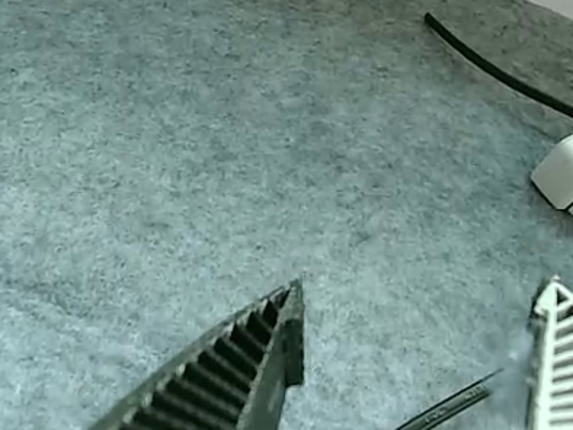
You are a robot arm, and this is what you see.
Query: Pick the nearer of the spot at pixel (185, 311) and the spot at pixel (281, 82). Answer in a sentence.
Result: Between the spot at pixel (185, 311) and the spot at pixel (281, 82), the lens is nearest to the spot at pixel (185, 311).
Query: How distant is the spot at pixel (439, 112) from the spot at pixel (295, 44) in centimeters? Round it. Answer in a sentence.
Result: The Euclidean distance from the spot at pixel (295, 44) to the spot at pixel (439, 112) measures 8 cm.
Query: How far is the spot at pixel (259, 205) located from the spot at pixel (185, 311) in centimeters? Round it. Answer in a sentence.
Result: The spot at pixel (259, 205) and the spot at pixel (185, 311) sit about 5 cm from each other.
Query: What depth does the camera see the spot at pixel (439, 112) at in centimeters? Round it. Answer in a sentence.
Result: The spot at pixel (439, 112) sits 30 cm from the camera.
Query: The spot at pixel (295, 44) — depth in centimeters? Round it. Answer in a sentence.
Result: The spot at pixel (295, 44) lies at roughly 32 cm from the camera.
Query: Estimate the camera's range to the spot at pixel (559, 89). Use centimeters. Round it. Answer in a sentence.
Result: From the look of it, the spot at pixel (559, 89) is 34 cm from the camera.
Query: Tell me the distance from the viewpoint to the spot at pixel (259, 205). Use centimeters. Round it. Answer in a sentence.
Result: The spot at pixel (259, 205) lies at roughly 25 cm from the camera.
